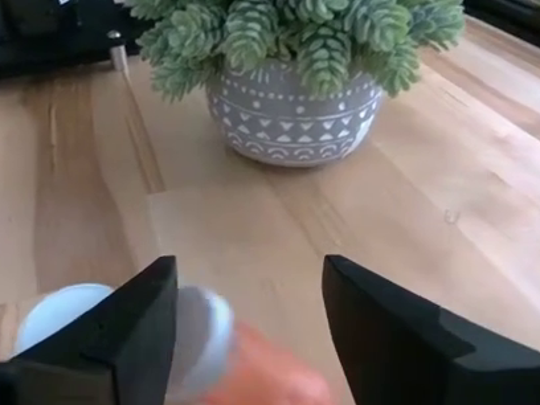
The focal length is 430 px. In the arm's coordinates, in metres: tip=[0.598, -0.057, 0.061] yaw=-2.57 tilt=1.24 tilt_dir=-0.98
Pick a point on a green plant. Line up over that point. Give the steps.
Green plant: at (342, 17)
Going straight down, the gripper lands at: (257, 388)
Offset right in the image ≈ 0.036 m
Offset up in the image ≈ 0.089 m
Image right, in the arm's axes = (cos(yaw), sin(yaw)) = (cos(-2.57), sin(-2.57)) = (-0.841, -0.541)
Image up, in the arm's axes = (-sin(yaw), cos(yaw)) = (0.541, -0.841)
Move = offset right × image right + offset up × image up = 0.036 × (-0.841, -0.541) + 0.089 × (0.541, -0.841) = (0.018, -0.094) m
Goal = tip + move = (0.598, -0.057) + (0.018, -0.094) = (0.616, -0.151) m
Length of the move = √(0.018² + (-0.094)²) = 0.096 m
Lined up already (within 0.02 m)? 0.096 ≥ 0.02, so no
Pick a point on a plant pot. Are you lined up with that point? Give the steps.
Plant pot: at (294, 130)
Going straight down, the gripper lands at: (257, 388)
Offset right in the image ≈ 0.024 m
Offset up in the image ≈ 0.102 m
Image right, in the arm's axes = (cos(yaw), sin(yaw)) = (cos(-2.57), sin(-2.57)) = (-0.841, -0.541)
Image up, in the arm's axes = (-sin(yaw), cos(yaw)) = (0.541, -0.841)
Move = offset right × image right + offset up × image up = 0.024 × (-0.841, -0.541) + 0.102 × (0.541, -0.841) = (0.035, -0.099) m
Goal = tip + move = (0.598, -0.057) + (0.035, -0.099) = (0.633, -0.156) m
Length of the move = √(0.035² + (-0.099)²) = 0.105 m
Lined up (within 0.02 m)? 0.105 ≥ 0.02, so no
